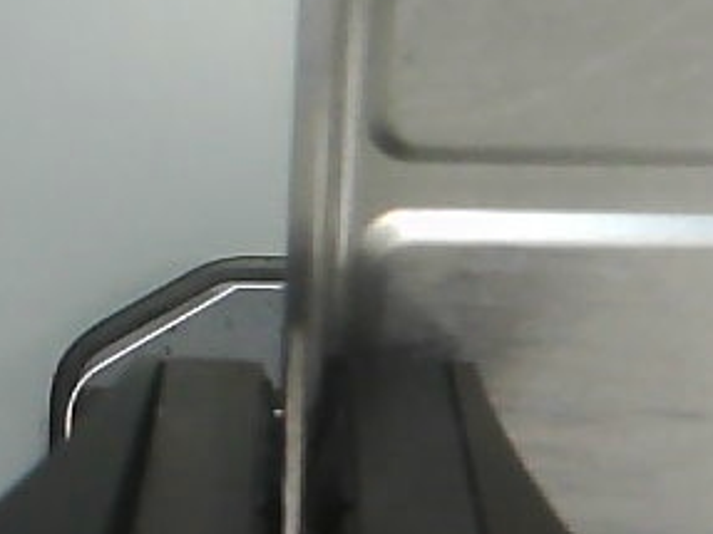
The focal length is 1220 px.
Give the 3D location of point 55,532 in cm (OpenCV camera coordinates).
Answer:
(-2.1, 1.8, 8.5)

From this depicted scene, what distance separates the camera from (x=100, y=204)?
94.6 cm

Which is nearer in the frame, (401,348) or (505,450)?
(505,450)

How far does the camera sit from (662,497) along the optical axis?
0.491 ft

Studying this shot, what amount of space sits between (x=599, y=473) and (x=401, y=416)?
4.9cm

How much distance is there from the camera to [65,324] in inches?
38.00

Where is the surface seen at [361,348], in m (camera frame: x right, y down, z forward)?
(0.000, 0.008, 0.126)

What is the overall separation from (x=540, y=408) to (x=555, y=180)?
2.7 cm

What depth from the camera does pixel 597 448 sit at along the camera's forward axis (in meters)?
0.14

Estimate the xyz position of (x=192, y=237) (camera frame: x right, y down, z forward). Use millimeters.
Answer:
(-127, -23, 944)

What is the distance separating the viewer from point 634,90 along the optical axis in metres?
0.13

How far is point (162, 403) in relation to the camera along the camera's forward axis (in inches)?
4.27

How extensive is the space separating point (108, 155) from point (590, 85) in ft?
2.71

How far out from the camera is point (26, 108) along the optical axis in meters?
0.87

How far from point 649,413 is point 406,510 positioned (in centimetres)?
6.1

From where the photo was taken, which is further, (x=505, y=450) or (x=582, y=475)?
(x=582, y=475)

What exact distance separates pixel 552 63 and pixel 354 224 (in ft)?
0.09

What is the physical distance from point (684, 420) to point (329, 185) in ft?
0.17

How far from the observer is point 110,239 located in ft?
3.12

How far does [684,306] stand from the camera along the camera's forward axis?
14.0 centimetres
